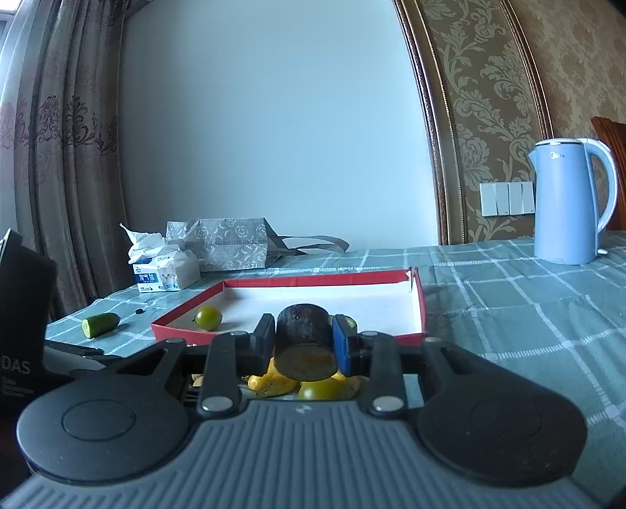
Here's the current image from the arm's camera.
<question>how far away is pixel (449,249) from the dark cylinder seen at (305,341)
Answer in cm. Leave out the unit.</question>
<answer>60.4</answer>
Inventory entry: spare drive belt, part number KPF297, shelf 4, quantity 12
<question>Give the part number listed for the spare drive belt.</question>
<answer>The part number is KPF297.</answer>
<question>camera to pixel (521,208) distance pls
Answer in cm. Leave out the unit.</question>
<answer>62.9</answer>
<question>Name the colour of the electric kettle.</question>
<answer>Light blue</answer>
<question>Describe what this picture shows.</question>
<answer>A black gripper holds a dark, rounded object in front of a table with a checked cloth, a shallow red-edged box, some fruit or vegetables, a tissue box, a bag and a kettle.</answer>
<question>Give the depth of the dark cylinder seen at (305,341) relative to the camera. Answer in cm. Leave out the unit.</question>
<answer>11.4</answer>
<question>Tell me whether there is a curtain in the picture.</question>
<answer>Yes, a curtain hangs on the left side.</answer>
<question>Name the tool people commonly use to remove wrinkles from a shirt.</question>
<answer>A clothes iron</answer>
